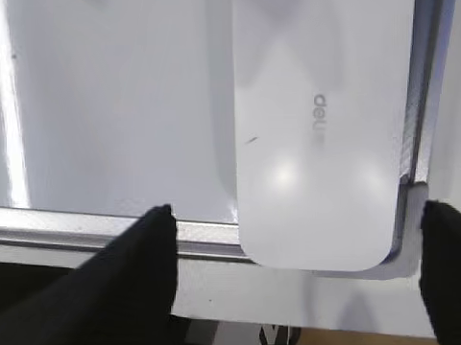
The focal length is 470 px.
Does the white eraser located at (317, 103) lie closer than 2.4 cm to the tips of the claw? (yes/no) no
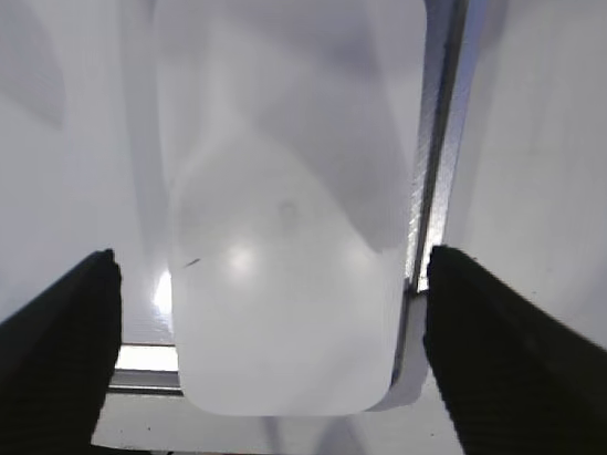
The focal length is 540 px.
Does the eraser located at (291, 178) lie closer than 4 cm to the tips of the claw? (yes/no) yes
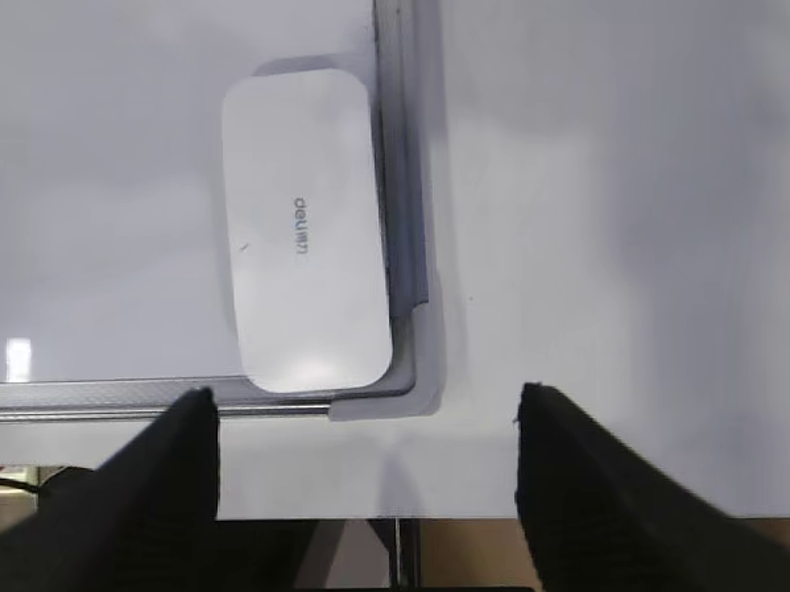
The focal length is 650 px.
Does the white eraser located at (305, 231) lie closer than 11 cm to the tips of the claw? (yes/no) no
